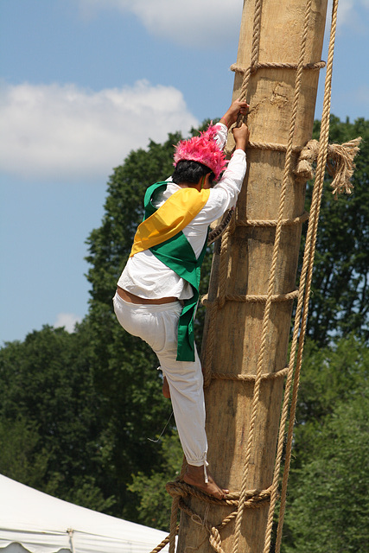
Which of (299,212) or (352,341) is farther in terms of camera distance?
(352,341)

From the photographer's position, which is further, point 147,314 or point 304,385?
point 304,385

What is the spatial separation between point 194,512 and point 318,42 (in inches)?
93.6

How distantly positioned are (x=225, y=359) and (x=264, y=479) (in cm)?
60

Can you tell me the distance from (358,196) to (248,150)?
4150 cm

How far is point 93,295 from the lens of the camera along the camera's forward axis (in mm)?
45656

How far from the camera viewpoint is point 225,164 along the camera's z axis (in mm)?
7461

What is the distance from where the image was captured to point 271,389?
7.18m

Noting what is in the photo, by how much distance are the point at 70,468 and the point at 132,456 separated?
13.5m

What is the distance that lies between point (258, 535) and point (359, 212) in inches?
1698

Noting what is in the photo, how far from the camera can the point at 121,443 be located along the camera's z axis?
49531 mm

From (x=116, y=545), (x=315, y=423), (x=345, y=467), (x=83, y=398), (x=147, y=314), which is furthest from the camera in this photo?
(x=83, y=398)

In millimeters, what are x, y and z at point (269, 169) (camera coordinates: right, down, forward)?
(410, -516, 7230)

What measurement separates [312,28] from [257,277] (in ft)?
4.07

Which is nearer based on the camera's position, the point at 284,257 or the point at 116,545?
the point at 284,257

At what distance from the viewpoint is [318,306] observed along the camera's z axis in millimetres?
48375

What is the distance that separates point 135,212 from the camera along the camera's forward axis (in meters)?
45.2

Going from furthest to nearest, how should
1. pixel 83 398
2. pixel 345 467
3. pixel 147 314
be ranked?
pixel 83 398
pixel 345 467
pixel 147 314

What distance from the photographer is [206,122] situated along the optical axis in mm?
45750

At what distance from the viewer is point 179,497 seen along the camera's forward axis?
7250 millimetres

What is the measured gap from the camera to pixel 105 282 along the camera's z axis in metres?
44.2

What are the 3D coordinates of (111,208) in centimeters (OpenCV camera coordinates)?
(-224, -207, 4566)

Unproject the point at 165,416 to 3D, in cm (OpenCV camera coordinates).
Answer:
(-55, 409, 4353)
